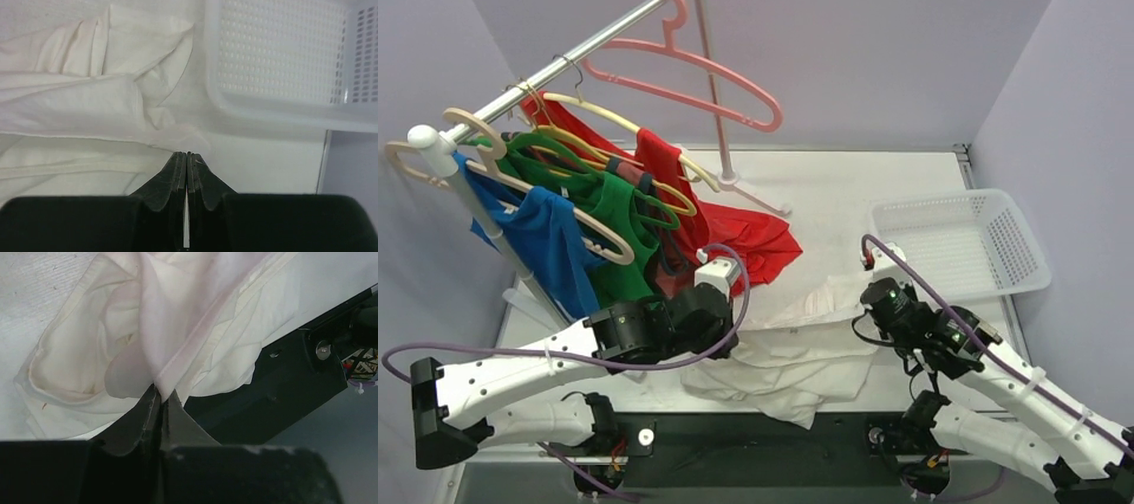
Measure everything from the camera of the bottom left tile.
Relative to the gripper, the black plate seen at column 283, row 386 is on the right.
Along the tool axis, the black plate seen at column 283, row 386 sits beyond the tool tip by 14.3 cm.
